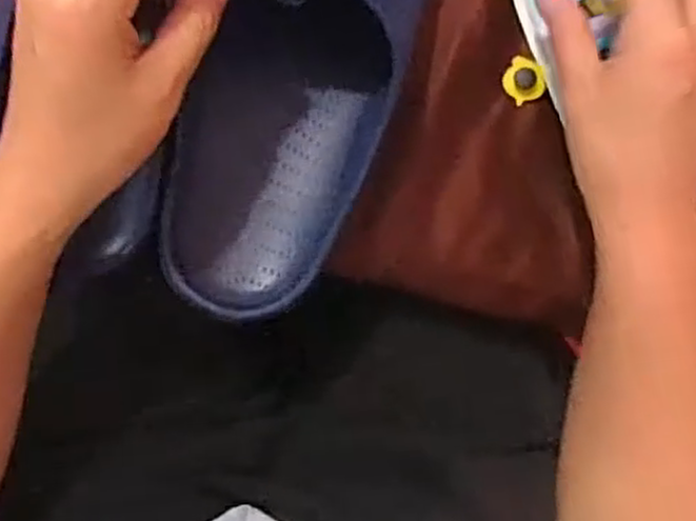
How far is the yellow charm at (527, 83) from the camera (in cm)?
43.6
